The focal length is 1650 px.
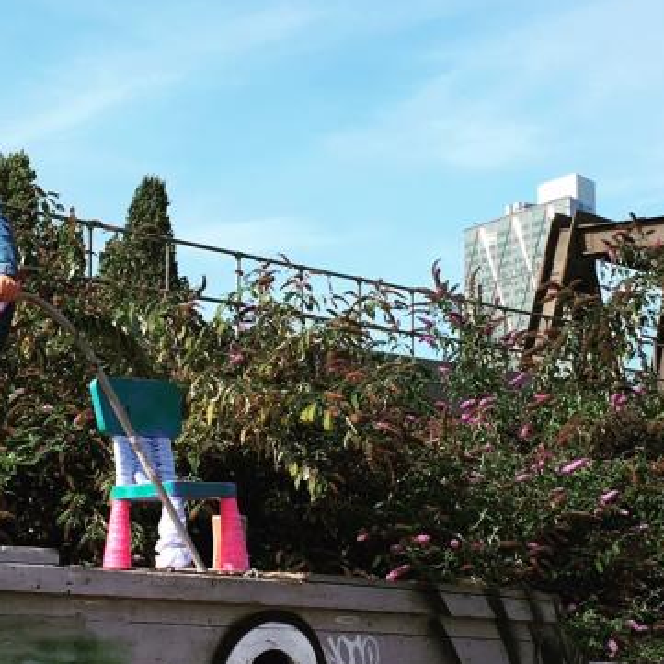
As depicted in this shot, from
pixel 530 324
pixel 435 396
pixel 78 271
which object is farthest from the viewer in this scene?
pixel 530 324

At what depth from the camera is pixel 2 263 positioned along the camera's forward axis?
14.8 feet

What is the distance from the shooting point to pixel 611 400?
1290 centimetres

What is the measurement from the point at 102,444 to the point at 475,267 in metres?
7.38

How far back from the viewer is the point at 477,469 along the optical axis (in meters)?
10.1

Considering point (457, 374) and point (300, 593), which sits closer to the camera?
point (300, 593)

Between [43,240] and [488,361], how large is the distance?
4.31 m

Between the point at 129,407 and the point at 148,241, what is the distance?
7054 mm

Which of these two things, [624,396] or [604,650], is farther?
[624,396]

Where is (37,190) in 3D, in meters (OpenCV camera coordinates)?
(-1.67, -0.80, 9.30)

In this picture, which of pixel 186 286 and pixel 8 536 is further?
pixel 186 286

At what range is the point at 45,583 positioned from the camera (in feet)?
13.1

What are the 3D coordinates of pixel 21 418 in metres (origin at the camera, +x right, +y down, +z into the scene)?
(-1.45, 0.40, 7.63)

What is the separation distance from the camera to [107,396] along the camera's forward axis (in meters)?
4.65

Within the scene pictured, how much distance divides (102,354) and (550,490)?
358 centimetres

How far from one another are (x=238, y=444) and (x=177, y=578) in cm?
401

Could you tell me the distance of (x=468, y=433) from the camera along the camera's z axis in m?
10.6

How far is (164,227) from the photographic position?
111 feet

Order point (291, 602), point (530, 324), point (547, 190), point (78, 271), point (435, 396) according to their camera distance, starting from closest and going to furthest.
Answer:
point (291, 602) < point (78, 271) < point (435, 396) < point (530, 324) < point (547, 190)

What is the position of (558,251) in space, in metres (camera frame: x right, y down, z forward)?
(2.32, -0.83, 17.15)

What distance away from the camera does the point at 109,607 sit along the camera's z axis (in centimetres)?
409

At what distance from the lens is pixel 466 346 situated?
1233 centimetres

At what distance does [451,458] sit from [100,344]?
2.62m
